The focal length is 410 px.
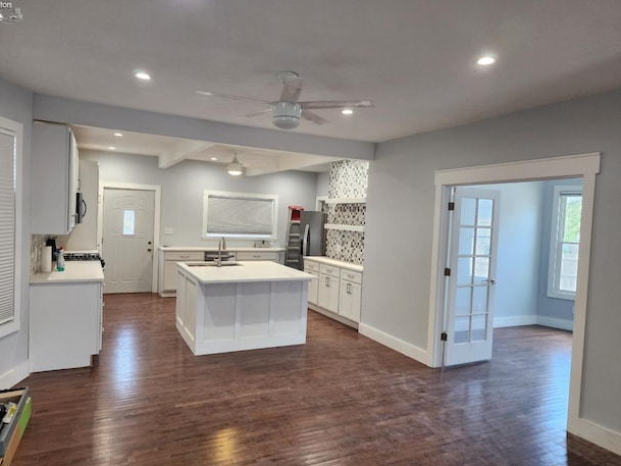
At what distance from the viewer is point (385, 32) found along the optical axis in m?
2.11

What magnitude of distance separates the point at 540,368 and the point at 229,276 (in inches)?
142

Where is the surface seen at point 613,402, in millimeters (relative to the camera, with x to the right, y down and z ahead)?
(2126, 1188, 2876)

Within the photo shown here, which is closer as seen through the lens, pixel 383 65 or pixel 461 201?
pixel 383 65

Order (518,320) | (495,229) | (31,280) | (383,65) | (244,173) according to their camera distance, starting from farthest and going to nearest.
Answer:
(244,173) > (518,320) > (495,229) > (31,280) > (383,65)

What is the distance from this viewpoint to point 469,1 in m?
1.78

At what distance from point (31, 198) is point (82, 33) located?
205 cm

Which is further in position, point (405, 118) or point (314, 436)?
point (405, 118)

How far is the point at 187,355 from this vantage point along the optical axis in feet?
14.6

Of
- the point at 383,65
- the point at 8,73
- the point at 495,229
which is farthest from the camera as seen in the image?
the point at 495,229

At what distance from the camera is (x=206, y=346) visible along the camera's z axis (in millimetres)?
4491

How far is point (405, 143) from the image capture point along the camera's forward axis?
4.89 m

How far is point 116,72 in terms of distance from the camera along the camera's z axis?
2938mm

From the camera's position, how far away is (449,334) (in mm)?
4398

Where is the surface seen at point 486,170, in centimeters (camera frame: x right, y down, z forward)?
(165, -58, 383)

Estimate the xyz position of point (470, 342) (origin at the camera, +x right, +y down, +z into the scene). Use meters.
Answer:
(1.79, 1.22, 4.58)

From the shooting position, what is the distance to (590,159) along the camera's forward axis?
300cm

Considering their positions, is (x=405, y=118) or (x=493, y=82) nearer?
(x=493, y=82)

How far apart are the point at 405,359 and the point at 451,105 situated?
9.05ft

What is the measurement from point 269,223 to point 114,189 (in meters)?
3.01

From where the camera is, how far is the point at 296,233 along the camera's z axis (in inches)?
322

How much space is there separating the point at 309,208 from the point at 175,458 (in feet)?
22.0

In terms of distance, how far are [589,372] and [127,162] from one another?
7.36m
